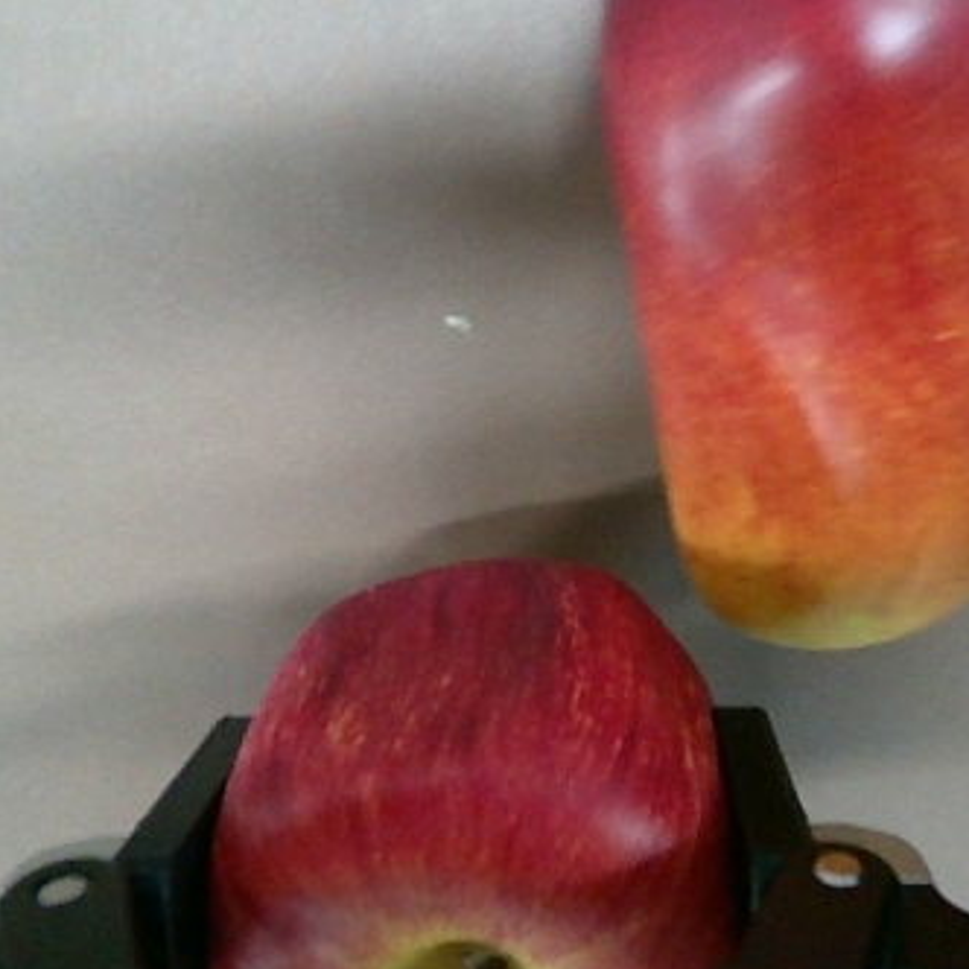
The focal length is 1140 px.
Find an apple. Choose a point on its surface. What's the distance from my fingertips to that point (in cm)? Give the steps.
Where the fingertips would meet: at (492, 764), depth ≈ 16.4 cm
Apple: at (474, 792), depth ≈ 11.9 cm
Forward = object depth - fingertip depth = 11.9 - 16.4 = -4.5 cm
Right of the fingertips ≈ 0.1 cm
Down from the fingertips ≈ -1.4 cm
Straight-line distance = √(forward² + right² + down²) = √((-4.5)² + 0.1² + (-1.4)²) = 4.7 cm
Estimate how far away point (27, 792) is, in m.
0.200
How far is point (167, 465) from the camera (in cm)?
18.2
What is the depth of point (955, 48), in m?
0.110
